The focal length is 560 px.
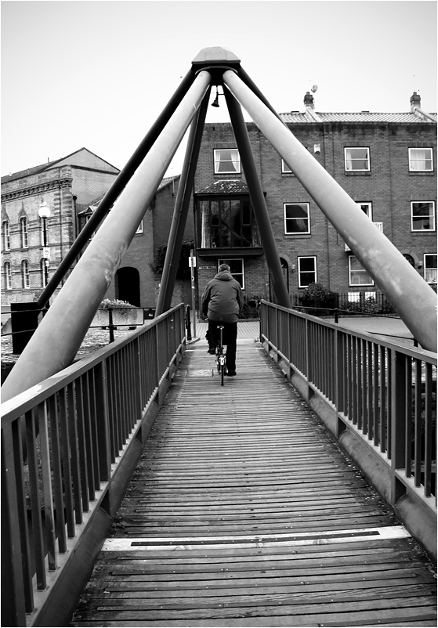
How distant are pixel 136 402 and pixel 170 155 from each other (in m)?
3.48

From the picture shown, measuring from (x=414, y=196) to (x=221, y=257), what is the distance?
1218 cm

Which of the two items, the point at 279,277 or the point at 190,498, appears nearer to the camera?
the point at 190,498

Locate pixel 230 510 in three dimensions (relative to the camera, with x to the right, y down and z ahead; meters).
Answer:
(0.09, 1.49, 4.21)

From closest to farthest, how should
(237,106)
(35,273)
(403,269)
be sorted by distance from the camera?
(403,269), (237,106), (35,273)

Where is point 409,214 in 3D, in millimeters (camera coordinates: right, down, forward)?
(11201, -5877, 32656)

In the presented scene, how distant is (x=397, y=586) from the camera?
3053 millimetres

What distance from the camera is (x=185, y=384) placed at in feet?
30.1

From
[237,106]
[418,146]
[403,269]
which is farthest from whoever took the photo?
[418,146]

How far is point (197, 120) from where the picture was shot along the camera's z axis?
438 inches

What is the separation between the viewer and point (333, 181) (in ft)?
20.2

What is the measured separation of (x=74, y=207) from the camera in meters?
42.8

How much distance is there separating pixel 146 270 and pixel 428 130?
19.0 metres

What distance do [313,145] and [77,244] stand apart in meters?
24.8

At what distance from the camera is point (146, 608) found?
2930 mm

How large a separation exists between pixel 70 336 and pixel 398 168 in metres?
31.8

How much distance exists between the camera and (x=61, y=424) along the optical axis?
2963 mm

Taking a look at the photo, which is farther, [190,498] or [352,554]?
[190,498]

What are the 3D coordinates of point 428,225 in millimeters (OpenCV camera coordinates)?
(12378, -5216, 32844)

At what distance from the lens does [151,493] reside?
4.53 metres

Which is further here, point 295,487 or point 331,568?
point 295,487

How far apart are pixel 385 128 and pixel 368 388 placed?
31120 millimetres

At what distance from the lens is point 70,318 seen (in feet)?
14.8
